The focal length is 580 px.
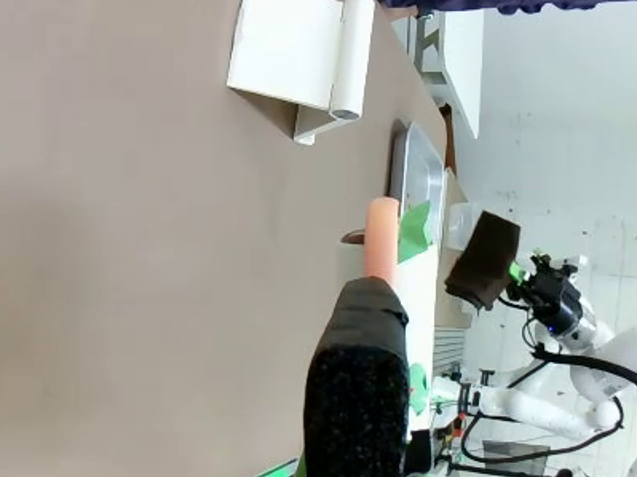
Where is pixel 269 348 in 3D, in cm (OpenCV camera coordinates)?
(-4.7, 10.4, 54.1)

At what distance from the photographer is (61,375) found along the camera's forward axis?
30.8 centimetres

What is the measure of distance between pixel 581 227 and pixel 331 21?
2512mm

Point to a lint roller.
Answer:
(379, 238)

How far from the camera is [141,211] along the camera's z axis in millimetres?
370

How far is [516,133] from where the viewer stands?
277.1 centimetres

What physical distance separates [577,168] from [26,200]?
2.809 metres

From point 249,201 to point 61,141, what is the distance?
21.4 centimetres

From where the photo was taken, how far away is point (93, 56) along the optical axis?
31.7cm

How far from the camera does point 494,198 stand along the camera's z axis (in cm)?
277.3

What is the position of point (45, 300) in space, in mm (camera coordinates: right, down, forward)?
(-152, 32, 297)

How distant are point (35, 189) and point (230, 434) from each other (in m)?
0.295

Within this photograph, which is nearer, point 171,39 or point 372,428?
point 372,428

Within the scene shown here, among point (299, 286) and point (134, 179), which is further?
point (299, 286)

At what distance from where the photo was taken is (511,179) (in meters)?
2.757

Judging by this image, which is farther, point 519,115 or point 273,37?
point 519,115

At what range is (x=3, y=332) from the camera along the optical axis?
0.886 feet

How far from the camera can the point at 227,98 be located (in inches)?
17.83
